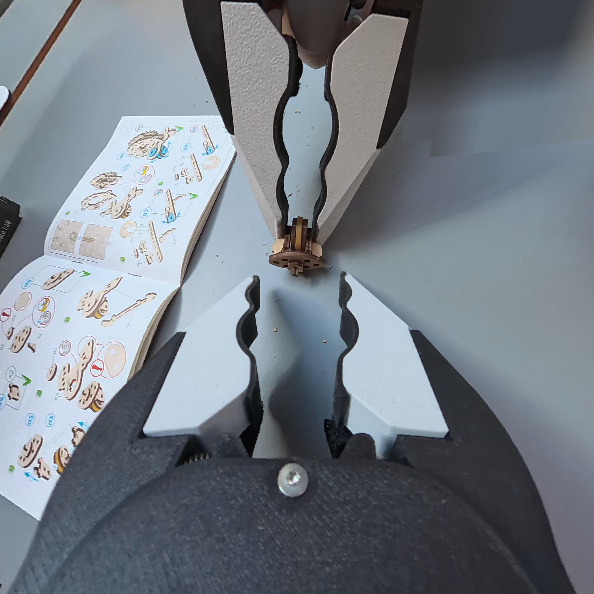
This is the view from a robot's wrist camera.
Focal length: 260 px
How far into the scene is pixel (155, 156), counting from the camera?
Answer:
23.0 cm
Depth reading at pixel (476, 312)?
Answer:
13.3 cm
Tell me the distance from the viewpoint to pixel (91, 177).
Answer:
23.8 cm
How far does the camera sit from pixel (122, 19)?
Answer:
32.8 cm
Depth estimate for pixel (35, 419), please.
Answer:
16.8 cm
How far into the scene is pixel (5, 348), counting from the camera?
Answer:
18.8 cm
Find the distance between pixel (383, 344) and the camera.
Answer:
8.6 cm
